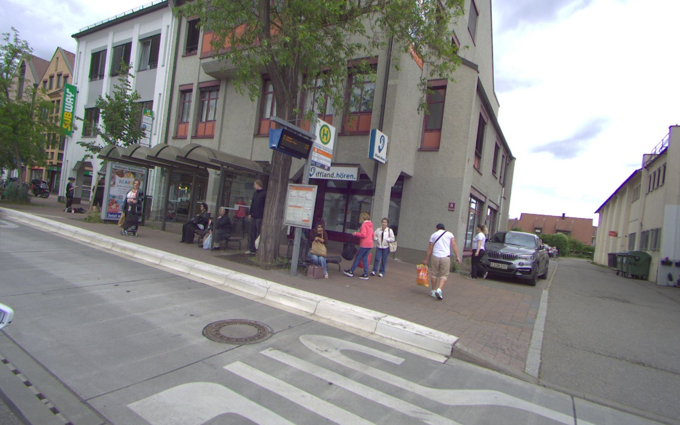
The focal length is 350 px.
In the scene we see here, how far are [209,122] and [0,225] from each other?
8198 millimetres

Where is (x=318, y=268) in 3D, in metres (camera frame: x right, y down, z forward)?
(-0.51, 0.98, 7.62)

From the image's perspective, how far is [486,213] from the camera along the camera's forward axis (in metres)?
17.8

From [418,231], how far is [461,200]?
5.95ft

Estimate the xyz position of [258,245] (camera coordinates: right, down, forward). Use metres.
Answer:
(-2.24, 0.62, 9.45)

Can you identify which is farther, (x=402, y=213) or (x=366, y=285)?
(x=402, y=213)

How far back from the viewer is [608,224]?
33884 mm

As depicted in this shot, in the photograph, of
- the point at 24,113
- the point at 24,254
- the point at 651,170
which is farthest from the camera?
the point at 651,170

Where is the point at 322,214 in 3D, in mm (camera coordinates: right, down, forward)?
(-826, -324, 14822)

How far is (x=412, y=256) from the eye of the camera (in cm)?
1250

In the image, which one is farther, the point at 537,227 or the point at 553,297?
the point at 537,227

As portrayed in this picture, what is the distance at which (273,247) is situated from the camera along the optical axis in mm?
8740

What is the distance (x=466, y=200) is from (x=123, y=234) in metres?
11.9

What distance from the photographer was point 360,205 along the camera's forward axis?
16.8 meters

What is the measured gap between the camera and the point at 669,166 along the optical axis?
16.3 metres

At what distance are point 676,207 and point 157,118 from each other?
2500 centimetres

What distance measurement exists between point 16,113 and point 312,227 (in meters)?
18.5

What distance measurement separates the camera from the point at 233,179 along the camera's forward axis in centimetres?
2092

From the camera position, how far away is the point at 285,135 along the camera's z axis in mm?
6755

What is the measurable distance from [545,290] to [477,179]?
239 inches

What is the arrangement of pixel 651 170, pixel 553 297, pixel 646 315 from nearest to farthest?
pixel 646 315 < pixel 553 297 < pixel 651 170

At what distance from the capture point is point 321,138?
7788 mm

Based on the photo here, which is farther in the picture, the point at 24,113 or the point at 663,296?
the point at 24,113
